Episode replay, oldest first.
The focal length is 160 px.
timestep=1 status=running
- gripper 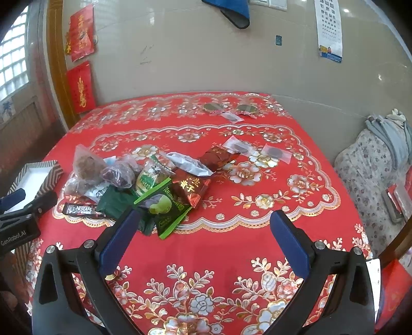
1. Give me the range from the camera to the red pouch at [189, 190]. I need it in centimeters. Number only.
22.0
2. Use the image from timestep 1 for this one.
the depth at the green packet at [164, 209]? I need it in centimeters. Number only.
18.9
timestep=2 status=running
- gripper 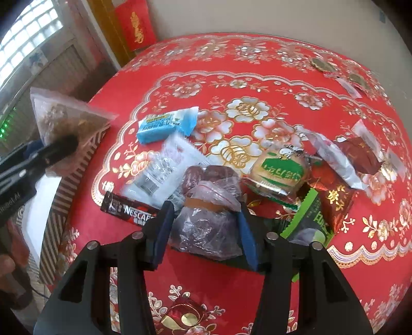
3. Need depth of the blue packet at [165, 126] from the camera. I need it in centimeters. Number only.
18.0
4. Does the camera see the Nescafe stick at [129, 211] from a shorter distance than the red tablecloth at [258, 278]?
nope
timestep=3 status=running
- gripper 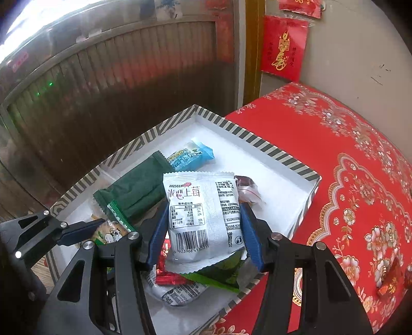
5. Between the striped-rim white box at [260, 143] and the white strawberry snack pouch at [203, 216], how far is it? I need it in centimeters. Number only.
13.6
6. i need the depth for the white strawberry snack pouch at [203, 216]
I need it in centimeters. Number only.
10.5
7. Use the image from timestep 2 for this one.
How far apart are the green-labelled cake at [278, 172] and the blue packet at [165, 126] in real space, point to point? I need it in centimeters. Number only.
13.4
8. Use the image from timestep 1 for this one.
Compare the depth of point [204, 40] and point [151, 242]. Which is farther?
point [204, 40]
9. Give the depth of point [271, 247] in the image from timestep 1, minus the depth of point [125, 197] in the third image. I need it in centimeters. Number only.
2.6
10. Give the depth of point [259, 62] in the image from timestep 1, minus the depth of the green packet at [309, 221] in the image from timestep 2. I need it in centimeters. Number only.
43.8
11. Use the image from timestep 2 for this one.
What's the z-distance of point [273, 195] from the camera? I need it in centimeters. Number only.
11.4
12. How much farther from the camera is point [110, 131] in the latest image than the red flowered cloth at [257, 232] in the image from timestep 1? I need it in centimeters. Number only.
15.6
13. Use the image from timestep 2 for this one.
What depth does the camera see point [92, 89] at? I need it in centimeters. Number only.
48.6
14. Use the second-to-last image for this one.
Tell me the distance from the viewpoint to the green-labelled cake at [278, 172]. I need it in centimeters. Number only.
12.0
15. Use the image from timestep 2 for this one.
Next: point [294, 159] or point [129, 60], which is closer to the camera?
point [294, 159]
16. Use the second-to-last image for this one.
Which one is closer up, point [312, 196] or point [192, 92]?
point [312, 196]
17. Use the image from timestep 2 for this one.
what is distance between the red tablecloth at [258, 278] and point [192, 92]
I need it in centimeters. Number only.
26.5
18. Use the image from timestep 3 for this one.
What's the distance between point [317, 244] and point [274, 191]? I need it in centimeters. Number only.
12.6
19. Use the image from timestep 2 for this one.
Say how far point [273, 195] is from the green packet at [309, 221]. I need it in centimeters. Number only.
3.7
